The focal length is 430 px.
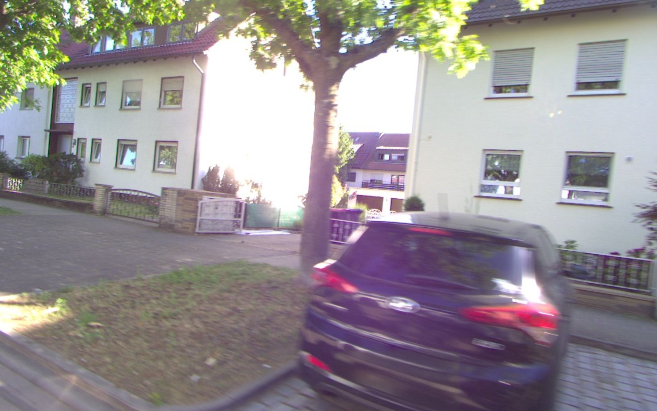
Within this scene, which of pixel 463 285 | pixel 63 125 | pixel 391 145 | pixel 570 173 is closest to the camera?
pixel 463 285

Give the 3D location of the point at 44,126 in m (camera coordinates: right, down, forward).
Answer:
(-16.23, -4.31, 24.70)

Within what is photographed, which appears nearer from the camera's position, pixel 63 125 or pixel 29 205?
pixel 29 205

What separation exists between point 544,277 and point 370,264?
3.56 ft

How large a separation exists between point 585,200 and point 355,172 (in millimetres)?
49342

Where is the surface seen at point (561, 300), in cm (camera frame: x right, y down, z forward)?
(159, 62, 297)

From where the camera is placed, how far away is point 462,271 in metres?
2.66

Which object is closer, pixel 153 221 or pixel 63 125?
pixel 153 221

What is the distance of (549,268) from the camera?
3.31 meters

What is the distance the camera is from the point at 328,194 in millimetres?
5943

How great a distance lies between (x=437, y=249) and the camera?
9.41ft

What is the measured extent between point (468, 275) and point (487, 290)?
242 millimetres

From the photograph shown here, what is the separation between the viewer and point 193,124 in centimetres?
1892

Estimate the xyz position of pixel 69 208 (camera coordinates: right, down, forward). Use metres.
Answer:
(-8.86, 0.09, 14.78)

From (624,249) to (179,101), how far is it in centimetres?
1937

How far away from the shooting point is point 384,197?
33.2 metres

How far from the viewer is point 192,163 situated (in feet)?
62.1

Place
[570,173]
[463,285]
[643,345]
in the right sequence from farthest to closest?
[570,173], [643,345], [463,285]

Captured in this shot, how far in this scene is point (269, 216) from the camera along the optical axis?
15790 millimetres

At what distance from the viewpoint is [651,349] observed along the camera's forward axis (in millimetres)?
5078

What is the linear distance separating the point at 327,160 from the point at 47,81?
11327 millimetres

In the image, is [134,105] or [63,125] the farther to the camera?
[63,125]

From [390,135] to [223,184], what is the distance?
4773 centimetres
